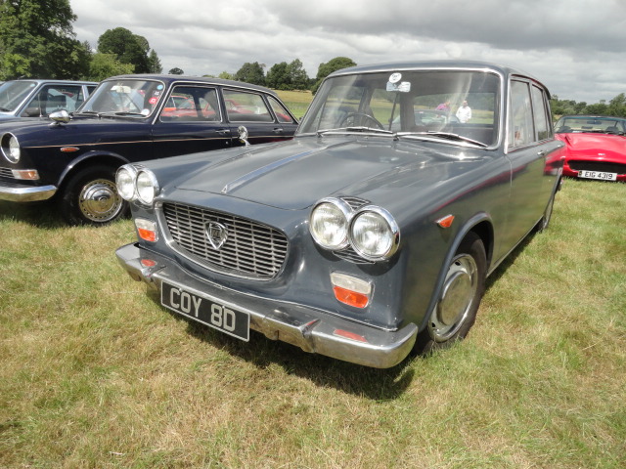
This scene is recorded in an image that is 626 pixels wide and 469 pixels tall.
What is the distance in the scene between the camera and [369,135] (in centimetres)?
305

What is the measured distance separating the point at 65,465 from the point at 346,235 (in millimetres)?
1426

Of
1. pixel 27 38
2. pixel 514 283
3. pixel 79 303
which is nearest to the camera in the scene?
pixel 79 303

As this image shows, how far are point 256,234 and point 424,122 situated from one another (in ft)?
5.10

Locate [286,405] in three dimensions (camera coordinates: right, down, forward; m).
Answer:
(-0.13, 0.82, 2.06)

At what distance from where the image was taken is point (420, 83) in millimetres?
2953

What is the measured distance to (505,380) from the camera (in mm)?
2240

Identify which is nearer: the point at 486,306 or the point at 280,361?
the point at 280,361

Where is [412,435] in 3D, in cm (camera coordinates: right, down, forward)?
(44, 88, 188)

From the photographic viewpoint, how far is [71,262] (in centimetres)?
363

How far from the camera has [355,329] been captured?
5.87 ft

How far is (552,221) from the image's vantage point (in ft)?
17.9

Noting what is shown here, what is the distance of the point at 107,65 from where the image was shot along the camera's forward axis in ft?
158

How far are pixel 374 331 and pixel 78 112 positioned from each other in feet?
15.9

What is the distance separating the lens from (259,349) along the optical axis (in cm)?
248

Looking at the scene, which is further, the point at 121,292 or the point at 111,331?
the point at 121,292

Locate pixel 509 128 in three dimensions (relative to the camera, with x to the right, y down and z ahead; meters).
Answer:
(1.30, -0.70, 2.85)

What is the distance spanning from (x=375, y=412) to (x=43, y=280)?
2721mm

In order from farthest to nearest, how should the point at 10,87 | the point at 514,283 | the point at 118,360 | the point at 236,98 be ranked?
1. the point at 10,87
2. the point at 236,98
3. the point at 514,283
4. the point at 118,360

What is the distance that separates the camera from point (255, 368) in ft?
7.60

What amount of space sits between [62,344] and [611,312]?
11.9 ft

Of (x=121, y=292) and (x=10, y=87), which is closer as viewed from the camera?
(x=121, y=292)

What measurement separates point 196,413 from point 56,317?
54.9 inches
